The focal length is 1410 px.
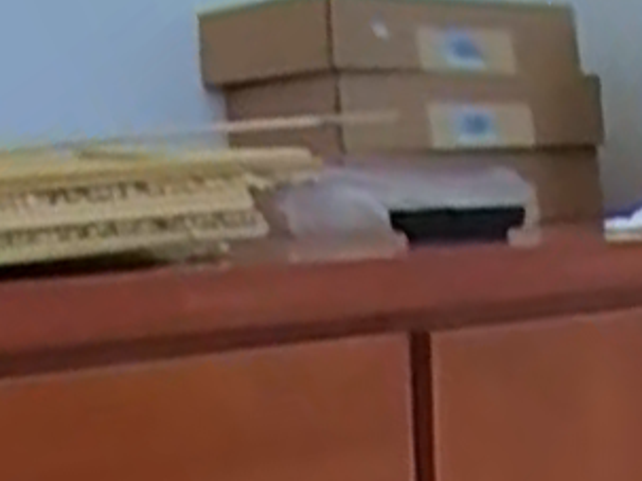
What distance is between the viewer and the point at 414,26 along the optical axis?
1.502 m

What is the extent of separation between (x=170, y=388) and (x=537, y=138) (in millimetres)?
851

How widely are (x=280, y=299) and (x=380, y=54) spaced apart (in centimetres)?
70.0

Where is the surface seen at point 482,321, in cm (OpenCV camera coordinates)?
(10.5, 5.2, 91.8)

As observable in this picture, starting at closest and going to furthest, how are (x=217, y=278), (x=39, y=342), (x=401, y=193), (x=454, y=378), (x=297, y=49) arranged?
(x=39, y=342), (x=217, y=278), (x=454, y=378), (x=401, y=193), (x=297, y=49)

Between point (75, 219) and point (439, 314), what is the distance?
0.255 metres

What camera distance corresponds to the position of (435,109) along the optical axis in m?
1.492

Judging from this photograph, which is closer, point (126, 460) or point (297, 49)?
point (126, 460)

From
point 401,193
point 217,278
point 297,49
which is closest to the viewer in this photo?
point 217,278

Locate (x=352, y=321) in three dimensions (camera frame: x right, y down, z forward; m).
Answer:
(0.019, 0.049, 0.855)

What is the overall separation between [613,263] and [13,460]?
479 millimetres

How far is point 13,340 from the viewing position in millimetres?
711

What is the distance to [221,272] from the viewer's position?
80.7 cm

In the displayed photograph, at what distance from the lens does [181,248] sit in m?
0.803

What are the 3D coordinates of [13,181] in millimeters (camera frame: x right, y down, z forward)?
(-161, -31, 747)

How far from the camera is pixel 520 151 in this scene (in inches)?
58.88

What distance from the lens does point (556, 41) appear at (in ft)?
5.194

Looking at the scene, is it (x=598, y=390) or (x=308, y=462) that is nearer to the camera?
(x=308, y=462)

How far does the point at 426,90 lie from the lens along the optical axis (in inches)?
59.11

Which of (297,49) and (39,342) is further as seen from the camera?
(297,49)

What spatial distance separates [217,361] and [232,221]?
0.085 metres

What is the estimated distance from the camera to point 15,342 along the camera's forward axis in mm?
713
